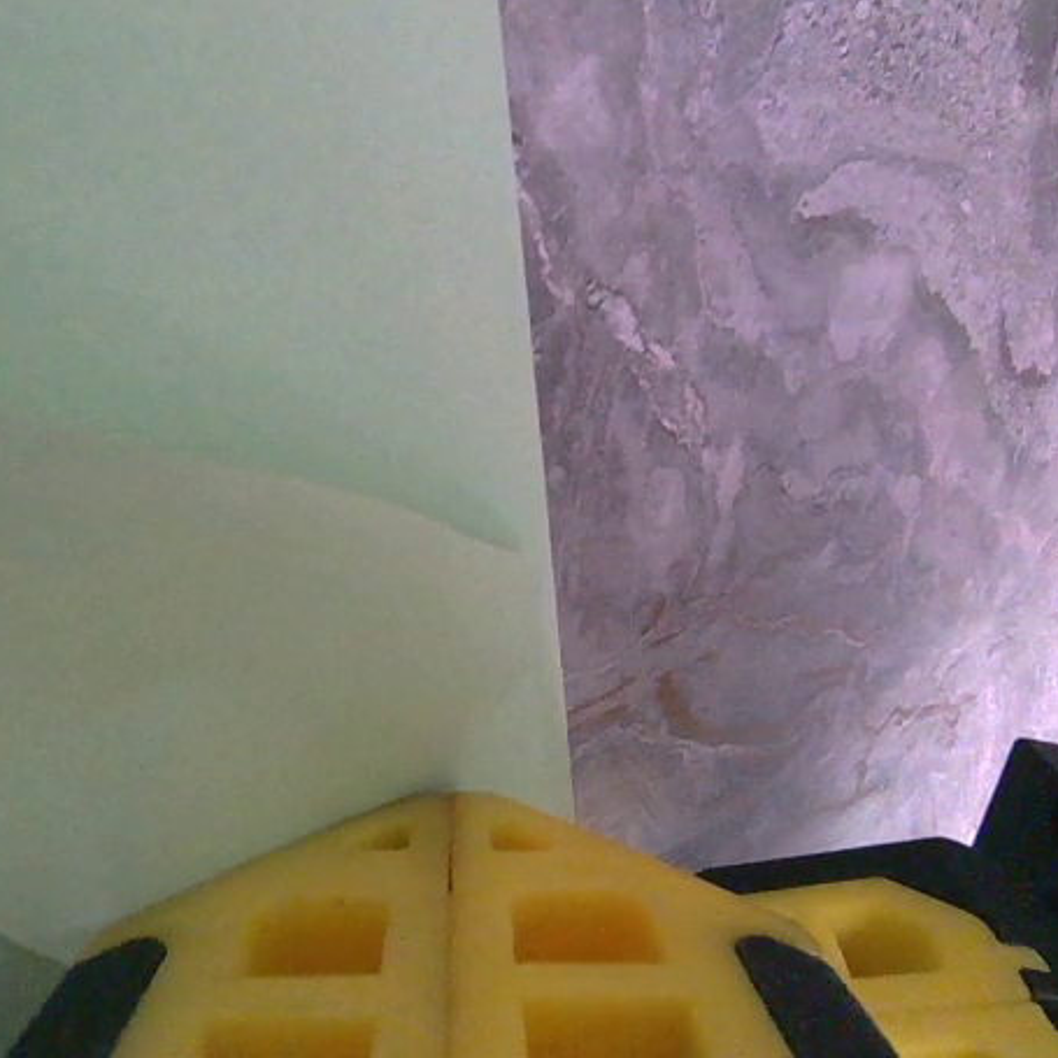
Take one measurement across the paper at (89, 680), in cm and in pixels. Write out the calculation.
True span ≈ 3.5 cm
Edge pixels: (22, 941), (148, 452)
Span in the image = sqrt((148 - 22)^2 + (941 - 452)^2) = 505 px
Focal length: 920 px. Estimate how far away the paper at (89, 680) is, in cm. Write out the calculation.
Distance = focal length * true span / span in the image = 920 * 3.5 / 505 = 6.4 cm
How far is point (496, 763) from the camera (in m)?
0.10
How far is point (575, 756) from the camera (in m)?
0.11
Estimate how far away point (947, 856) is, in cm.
11.4
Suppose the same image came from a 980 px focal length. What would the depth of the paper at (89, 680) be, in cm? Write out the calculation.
Distance = focal length * true span / span in the image = 980 * 3.5 / 505 = 6.8 cm
